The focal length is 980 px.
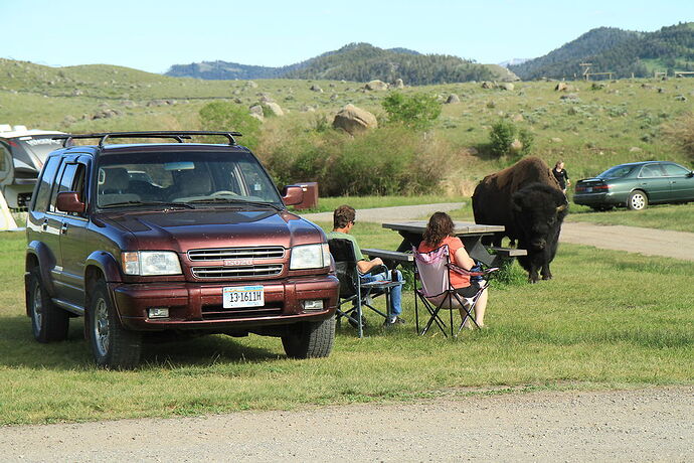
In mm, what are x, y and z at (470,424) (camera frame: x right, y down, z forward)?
(801, 1252, 6367)

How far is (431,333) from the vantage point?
34.8 feet

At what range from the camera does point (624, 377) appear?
25.5ft

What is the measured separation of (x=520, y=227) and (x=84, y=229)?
323 inches

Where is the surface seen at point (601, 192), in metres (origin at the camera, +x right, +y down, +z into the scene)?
(8.09, -1.23, 31.08)

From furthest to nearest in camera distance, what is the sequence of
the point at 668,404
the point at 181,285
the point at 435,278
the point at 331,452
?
the point at 435,278
the point at 181,285
the point at 668,404
the point at 331,452

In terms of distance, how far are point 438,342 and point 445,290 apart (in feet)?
1.91

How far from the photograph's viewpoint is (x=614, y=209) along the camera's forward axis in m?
32.1

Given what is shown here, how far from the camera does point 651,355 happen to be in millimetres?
8875

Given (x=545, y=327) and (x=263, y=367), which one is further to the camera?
(x=545, y=327)

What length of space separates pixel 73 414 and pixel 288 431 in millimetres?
1602

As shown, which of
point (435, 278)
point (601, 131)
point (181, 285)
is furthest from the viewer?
point (601, 131)

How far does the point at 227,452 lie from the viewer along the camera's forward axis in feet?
18.8

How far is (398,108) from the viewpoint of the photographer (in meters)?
64.5

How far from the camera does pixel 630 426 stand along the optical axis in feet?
20.6

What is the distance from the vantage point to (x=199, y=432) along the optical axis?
6.23 metres

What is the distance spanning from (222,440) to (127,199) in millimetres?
3905

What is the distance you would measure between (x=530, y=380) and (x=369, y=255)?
5.23 metres

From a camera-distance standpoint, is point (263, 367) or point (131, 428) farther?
point (263, 367)

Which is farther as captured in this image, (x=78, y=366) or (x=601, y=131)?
(x=601, y=131)

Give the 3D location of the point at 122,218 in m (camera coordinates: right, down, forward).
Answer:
(-2.04, -0.11, 8.88)

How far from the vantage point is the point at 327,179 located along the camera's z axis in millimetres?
45062

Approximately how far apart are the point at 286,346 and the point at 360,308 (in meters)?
1.23
